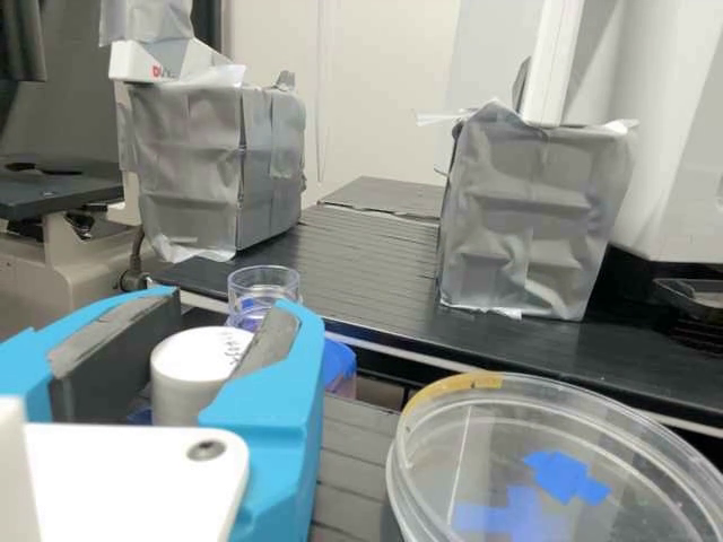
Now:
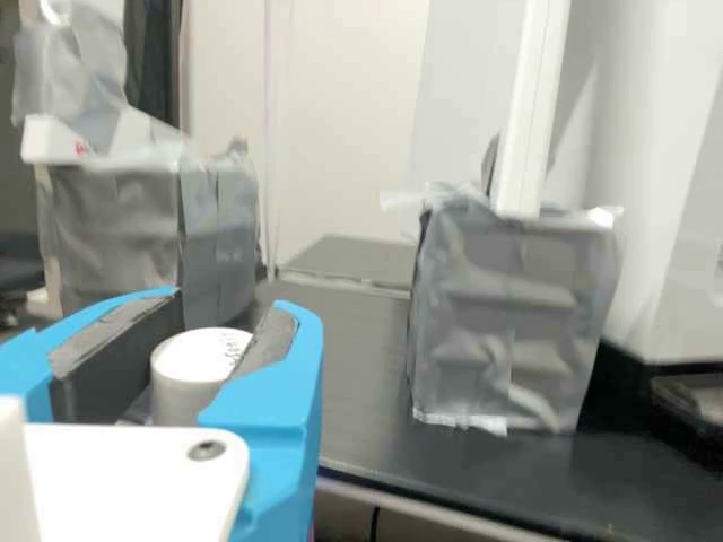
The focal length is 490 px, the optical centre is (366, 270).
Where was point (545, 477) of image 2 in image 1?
[551, 347]
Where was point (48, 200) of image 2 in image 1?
[127, 118]
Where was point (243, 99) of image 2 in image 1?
[282, 44]
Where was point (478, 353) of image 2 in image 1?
[499, 251]
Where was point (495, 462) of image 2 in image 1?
[509, 336]
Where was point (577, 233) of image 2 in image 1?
[594, 140]
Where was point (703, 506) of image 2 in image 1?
[688, 373]
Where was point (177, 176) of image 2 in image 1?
[240, 94]
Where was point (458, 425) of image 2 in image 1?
[478, 309]
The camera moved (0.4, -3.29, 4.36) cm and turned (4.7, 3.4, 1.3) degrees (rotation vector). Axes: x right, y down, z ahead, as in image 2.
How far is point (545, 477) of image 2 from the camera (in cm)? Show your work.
Same point in image 1: (551, 347)
Lens distortion: small
With the camera's turn undone = (551, 347) rotated by (-4.7, -3.4, -1.3) degrees = (523, 383)
Disparity in y = 383 - 477 = -94 px
Pixels from centre = 383 - 270 = 113 px
Depth = (focal length * move down - pixels from centre * move ahead) / disparity = (490 * (-3.29) - 113 * 4.36) / (-94) = (-1612.1 - 492.68) / (-94) = -2104.78 / (-94) = 22.4 cm
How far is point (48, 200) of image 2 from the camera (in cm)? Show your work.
Same point in image 1: (127, 118)
Lens distortion: small
With the camera's turn undone = (127, 118) rotated by (-4.7, -3.4, -1.3) degrees = (93, 163)
Disparity in x = 93 - 48 = 45 px
Pixels from centre = 93 - 366 = -273 px
Depth = (focal length * move right - pixels from centre * move ahead) / disparity = (490 * 0.4 - (-273) * 4.36) / 45 = (196 - (-1190.28)) / 45 = 1386.28 / 45 = 30.8 cm
